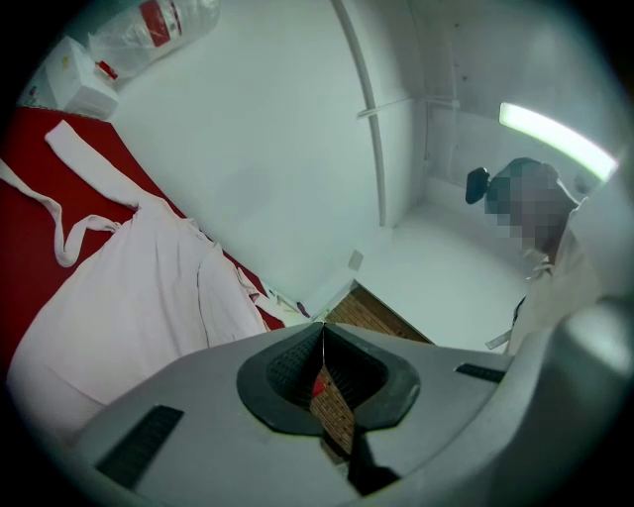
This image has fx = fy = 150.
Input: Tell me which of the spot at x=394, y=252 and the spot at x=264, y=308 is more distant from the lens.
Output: spot at x=394, y=252
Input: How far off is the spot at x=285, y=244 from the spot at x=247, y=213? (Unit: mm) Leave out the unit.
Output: 354
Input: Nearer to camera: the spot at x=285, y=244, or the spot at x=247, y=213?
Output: spot at x=247, y=213
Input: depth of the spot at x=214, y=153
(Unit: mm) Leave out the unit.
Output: 519
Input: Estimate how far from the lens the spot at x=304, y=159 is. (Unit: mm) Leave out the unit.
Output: 806
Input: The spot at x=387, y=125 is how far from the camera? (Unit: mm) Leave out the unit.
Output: 953
